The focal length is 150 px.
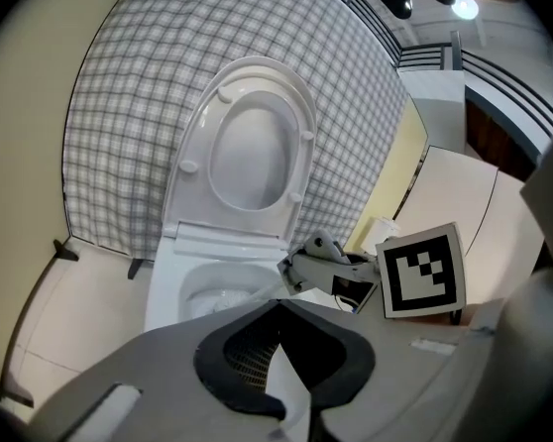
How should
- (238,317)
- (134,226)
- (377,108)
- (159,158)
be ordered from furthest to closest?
(377,108), (134,226), (159,158), (238,317)

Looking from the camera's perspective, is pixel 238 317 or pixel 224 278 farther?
pixel 224 278

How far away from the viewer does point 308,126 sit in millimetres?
393

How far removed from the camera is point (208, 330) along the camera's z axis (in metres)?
0.059

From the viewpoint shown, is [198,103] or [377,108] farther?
[377,108]

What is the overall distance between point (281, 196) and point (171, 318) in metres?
0.373

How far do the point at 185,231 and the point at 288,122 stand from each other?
0.413 metres

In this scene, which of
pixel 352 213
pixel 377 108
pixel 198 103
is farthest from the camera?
pixel 352 213

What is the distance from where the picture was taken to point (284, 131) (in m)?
0.416

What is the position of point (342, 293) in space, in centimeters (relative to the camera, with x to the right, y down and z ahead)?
(7.2, 8.0, 14.8)

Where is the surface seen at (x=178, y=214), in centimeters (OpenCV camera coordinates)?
(-23.7, -1.6, 32.4)

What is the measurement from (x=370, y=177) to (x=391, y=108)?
557mm

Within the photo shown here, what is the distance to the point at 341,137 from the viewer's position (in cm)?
72.2

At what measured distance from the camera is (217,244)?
36.1 cm

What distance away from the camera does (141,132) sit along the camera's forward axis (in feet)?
1.292

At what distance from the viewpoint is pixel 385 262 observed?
0.344 ft

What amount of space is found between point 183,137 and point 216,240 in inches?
10.04

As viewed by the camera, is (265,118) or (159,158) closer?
(265,118)

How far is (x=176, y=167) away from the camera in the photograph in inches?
10.84

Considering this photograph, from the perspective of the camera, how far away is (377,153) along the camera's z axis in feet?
2.948

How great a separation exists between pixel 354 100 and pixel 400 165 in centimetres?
84.1

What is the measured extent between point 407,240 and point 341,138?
825 mm

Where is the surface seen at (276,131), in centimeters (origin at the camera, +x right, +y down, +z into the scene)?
(0.3, -26.9, 40.9)
